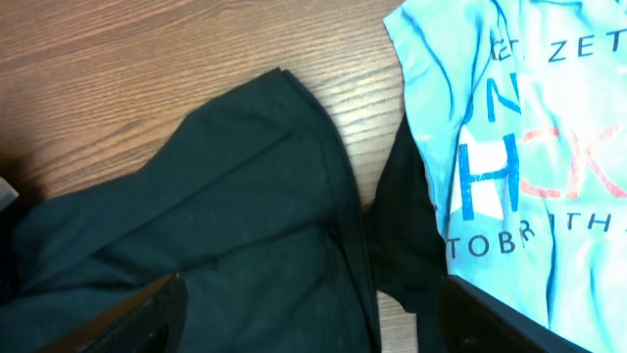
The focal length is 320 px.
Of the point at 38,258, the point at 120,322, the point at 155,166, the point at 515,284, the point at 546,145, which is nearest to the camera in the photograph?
the point at 120,322

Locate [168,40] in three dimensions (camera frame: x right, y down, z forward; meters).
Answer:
(-0.138, -0.131, 0.308)

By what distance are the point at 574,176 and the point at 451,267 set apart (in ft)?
0.396

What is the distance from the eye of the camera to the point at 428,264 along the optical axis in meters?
0.260

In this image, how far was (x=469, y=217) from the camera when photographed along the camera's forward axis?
230 mm

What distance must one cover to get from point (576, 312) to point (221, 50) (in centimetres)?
37.3

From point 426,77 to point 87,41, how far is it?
334 mm

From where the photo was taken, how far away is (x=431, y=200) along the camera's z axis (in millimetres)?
257

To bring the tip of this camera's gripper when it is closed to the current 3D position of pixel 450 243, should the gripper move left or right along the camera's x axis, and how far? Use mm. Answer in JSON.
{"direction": "right", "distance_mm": 103}

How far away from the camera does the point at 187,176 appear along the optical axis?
30.8 centimetres

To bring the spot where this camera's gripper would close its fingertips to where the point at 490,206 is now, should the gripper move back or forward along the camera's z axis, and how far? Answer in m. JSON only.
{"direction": "forward", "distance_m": 0.131}

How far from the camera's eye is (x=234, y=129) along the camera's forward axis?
11.64 inches

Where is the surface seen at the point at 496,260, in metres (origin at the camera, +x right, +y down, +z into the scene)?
(0.129, 0.059, 0.220)

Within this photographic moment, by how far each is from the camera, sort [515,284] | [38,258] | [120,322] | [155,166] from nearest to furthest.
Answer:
1. [120,322]
2. [515,284]
3. [155,166]
4. [38,258]

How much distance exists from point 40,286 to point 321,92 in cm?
36.5

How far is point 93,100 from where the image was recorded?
12.83 inches

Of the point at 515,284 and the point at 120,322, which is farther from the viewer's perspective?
the point at 515,284

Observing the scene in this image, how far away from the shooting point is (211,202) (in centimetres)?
30.7

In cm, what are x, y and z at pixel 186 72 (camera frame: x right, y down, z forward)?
(-12.0, -10.0, 30.7)

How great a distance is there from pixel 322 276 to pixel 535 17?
267 mm

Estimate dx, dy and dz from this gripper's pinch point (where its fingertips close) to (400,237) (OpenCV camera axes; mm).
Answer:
(75, 17, 170)

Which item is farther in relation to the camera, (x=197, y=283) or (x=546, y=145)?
(x=197, y=283)

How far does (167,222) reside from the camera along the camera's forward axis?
316mm

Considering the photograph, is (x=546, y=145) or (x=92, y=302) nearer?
(x=546, y=145)

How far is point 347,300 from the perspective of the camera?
0.287 metres

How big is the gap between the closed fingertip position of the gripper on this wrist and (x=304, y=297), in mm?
218

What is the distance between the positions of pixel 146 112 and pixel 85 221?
13.3 centimetres
